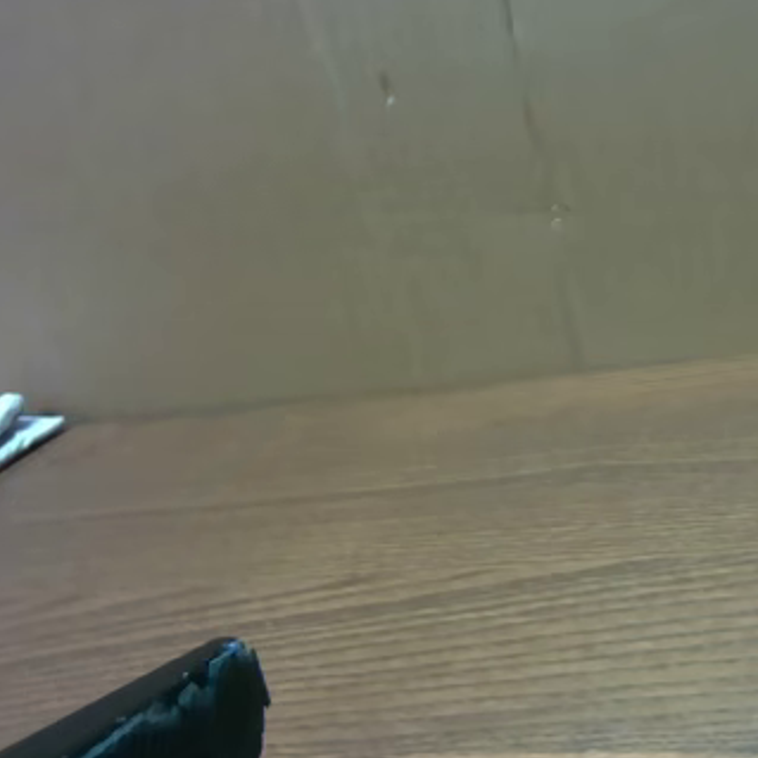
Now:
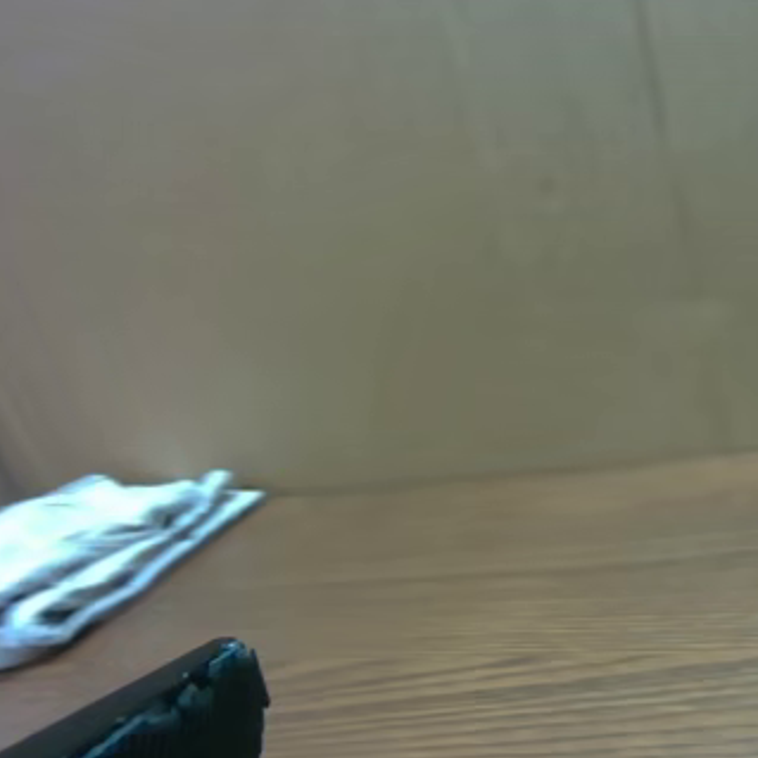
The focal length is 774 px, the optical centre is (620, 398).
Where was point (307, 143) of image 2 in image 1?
[97, 13]
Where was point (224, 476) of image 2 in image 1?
[15, 400]
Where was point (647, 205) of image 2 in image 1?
[492, 108]
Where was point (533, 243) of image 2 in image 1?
[369, 144]
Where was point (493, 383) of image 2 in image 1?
[328, 298]
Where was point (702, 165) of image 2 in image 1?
[550, 67]
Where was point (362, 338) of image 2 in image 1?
[176, 245]
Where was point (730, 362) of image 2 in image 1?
[579, 279]
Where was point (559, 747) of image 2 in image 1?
[390, 664]
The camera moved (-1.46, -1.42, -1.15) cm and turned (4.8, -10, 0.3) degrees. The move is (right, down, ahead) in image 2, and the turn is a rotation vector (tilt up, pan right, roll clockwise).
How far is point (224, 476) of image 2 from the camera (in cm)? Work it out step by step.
In image 1: (15, 400)
Lens distortion: too large to triangulate
Depth by eye ≈ 78.7 cm
